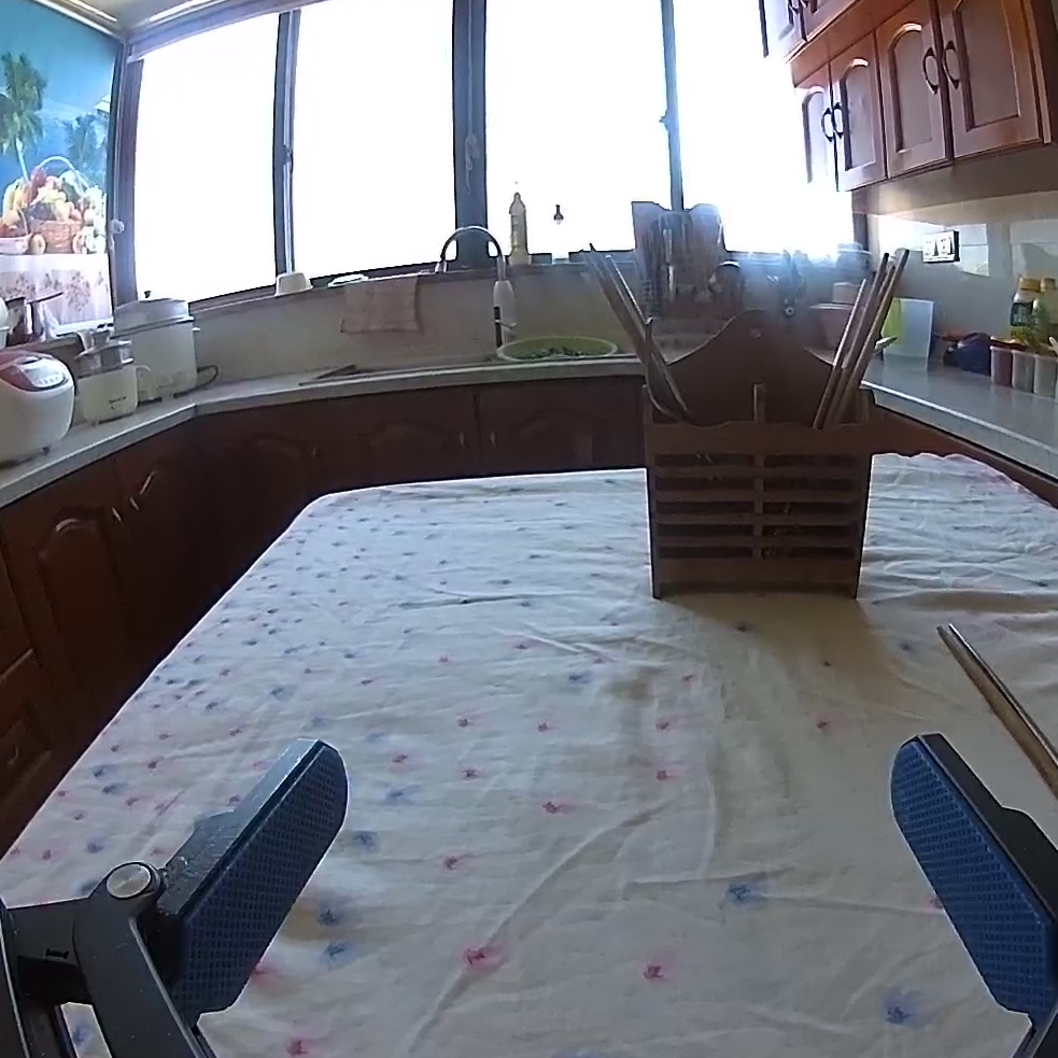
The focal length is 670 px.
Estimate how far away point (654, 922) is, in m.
0.198
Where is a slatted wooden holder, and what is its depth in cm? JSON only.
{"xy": [755, 507], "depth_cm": 41.5}
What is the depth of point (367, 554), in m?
0.529
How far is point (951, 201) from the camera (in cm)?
147.5
